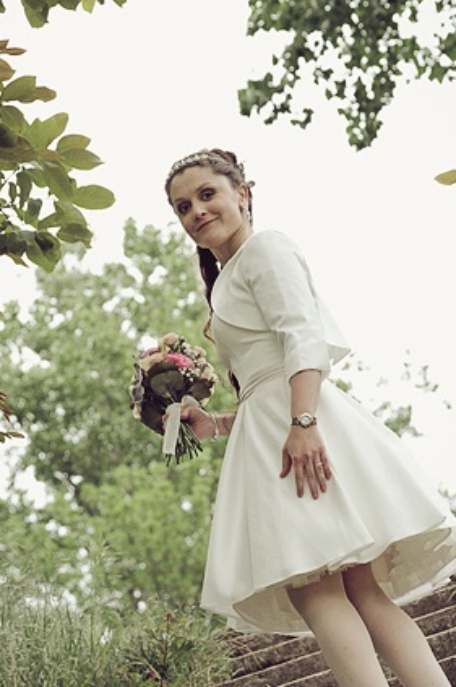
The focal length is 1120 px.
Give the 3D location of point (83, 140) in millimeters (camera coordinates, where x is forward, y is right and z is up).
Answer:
(2816, -368, 517)

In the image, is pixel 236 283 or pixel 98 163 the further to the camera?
pixel 236 283

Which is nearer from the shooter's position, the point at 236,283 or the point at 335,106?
the point at 236,283

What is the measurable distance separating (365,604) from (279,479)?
48 cm

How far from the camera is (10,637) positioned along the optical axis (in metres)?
5.28

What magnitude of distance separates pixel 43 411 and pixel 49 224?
59.3ft

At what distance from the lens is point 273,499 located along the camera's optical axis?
3.39 meters

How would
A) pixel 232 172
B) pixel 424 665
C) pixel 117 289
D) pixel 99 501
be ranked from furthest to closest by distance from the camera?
1. pixel 117 289
2. pixel 99 501
3. pixel 232 172
4. pixel 424 665

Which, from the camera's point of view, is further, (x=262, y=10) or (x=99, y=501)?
(x=99, y=501)

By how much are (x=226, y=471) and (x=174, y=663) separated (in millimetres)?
1550

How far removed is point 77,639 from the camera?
5.42 metres

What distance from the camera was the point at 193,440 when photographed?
13.7ft

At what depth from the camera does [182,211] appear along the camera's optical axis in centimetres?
398

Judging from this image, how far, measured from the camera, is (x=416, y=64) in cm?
1073

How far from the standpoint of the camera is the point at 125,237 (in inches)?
878

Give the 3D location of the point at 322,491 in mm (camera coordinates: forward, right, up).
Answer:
(3355, 277, -435)

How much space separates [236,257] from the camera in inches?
149

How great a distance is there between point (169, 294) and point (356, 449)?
18.0m

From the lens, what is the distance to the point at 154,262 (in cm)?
2220

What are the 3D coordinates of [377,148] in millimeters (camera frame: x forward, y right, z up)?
(11893, 1590, 2078)

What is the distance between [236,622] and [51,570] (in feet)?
47.3

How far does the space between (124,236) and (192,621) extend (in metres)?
17.1

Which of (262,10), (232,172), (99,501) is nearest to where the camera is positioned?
(232,172)
